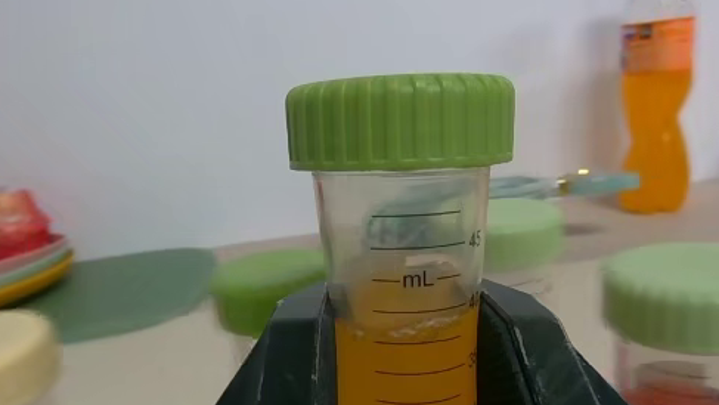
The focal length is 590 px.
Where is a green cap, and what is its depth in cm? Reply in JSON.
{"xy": [397, 121], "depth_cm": 7.8}
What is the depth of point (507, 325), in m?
0.081
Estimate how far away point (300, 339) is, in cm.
7.5
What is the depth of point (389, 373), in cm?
8.9
